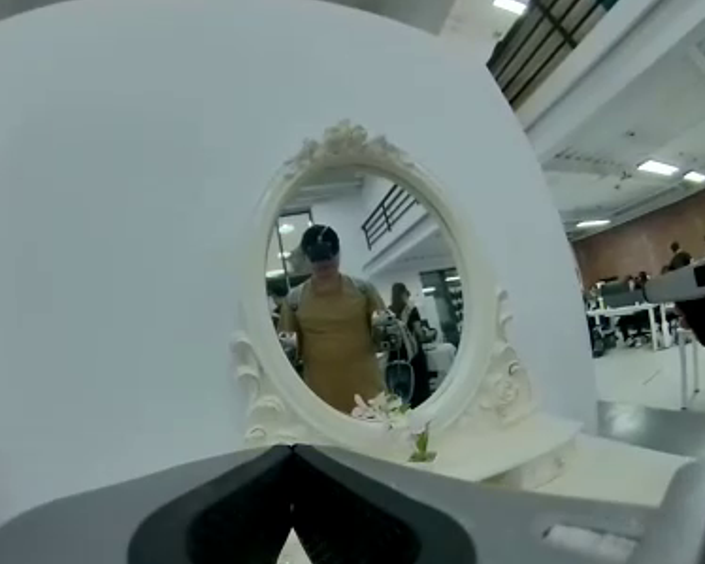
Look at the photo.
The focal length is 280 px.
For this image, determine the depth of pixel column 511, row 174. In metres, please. 0.817 metres
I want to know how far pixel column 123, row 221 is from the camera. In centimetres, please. 53.3 centimetres
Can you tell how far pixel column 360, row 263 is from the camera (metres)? 0.674 metres
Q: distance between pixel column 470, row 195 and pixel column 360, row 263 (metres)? 0.358 metres
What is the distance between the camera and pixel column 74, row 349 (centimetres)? 44.7 centimetres
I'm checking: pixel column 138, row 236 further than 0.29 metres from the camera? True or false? true
